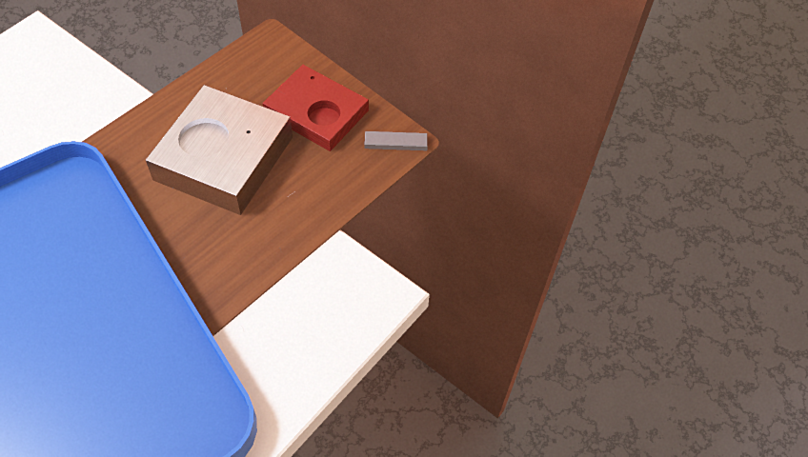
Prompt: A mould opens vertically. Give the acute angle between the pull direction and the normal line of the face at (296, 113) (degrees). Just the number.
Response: 0

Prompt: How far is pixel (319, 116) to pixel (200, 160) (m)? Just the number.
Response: 0.132

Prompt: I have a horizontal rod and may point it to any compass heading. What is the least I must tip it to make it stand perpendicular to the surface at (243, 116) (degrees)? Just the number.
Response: 90

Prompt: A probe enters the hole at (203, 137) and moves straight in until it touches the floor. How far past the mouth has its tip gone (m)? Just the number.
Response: 0.007

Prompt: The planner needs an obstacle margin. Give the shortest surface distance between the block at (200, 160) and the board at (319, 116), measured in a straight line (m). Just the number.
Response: 0.007

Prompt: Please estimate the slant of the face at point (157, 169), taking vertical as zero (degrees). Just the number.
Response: 1

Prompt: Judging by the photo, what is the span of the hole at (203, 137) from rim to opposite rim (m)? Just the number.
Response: 0.047

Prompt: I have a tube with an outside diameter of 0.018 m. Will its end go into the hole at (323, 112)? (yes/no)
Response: yes

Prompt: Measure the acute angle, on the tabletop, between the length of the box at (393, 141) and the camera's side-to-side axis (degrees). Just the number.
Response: 1

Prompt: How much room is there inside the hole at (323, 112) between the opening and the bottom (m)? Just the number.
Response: 0.011

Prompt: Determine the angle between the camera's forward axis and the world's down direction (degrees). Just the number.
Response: 33

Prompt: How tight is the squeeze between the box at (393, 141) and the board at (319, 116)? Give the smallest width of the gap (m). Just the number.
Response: 0.016

